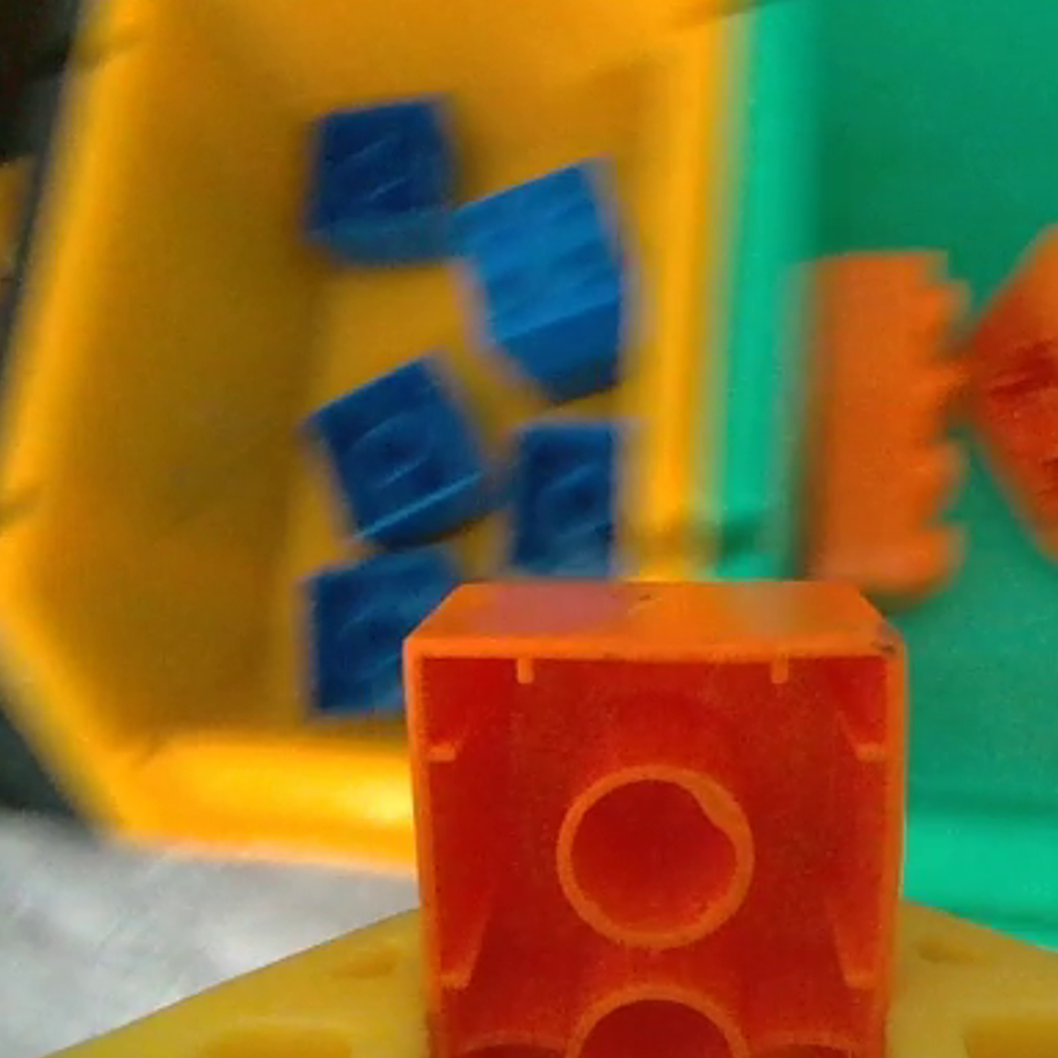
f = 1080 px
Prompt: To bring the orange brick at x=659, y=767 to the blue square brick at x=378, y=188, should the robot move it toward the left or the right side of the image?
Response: left

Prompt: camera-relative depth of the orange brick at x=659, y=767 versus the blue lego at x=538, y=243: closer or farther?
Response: closer

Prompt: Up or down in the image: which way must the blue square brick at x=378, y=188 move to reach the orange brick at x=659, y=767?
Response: down

